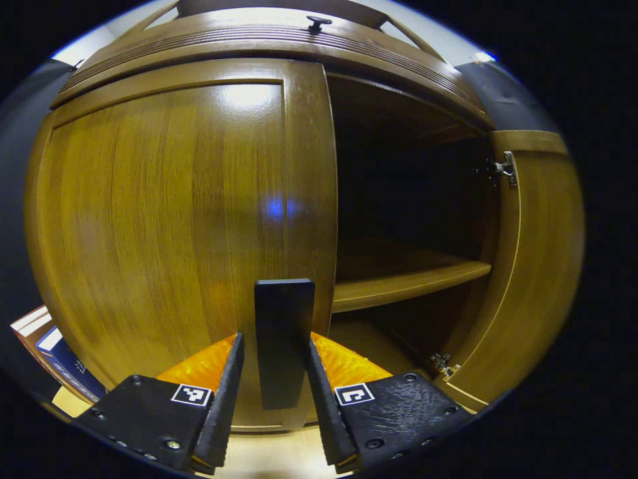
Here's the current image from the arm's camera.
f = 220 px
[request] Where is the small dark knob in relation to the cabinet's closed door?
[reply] The small dark knob is above the closed door.
[request] Between the spot at (x=426, y=320) and the spot at (x=150, y=354), which is further from where the shot was taken?
[reply] the spot at (x=426, y=320)
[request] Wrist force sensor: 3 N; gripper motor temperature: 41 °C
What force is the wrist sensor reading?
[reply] 3 N
[request] Check: the spot at (x=186, y=136) nearer than 4.9 cm to camera?
[reply] no
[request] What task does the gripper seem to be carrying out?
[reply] It seems to be opening or closing the doors of a wooden cabinet.
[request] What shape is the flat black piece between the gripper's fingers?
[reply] A tall rectangle
[request] How far away from the viewer does the brown wooden double-door shoe cabinet at (x=173, y=219) sit? Round it.
[reply] roughly 11 cm
